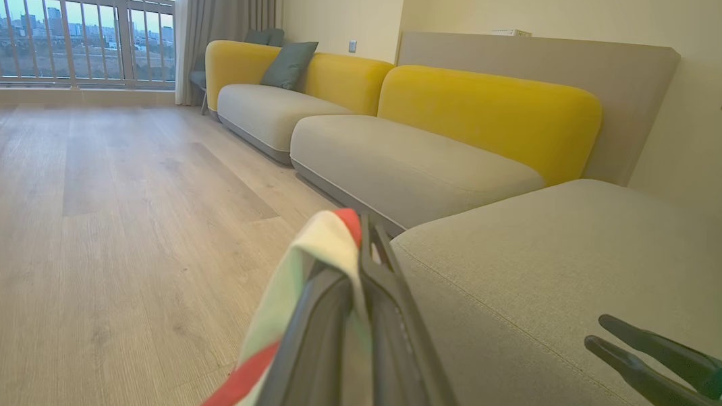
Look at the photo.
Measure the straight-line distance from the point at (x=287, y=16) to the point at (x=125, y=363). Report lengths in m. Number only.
3.62
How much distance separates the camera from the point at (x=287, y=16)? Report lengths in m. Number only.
3.45
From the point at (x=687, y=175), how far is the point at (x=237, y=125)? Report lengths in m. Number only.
2.60
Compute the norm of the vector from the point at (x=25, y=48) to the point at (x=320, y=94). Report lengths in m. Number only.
2.56
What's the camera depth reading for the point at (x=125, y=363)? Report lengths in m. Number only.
0.73
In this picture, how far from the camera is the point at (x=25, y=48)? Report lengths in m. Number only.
2.60
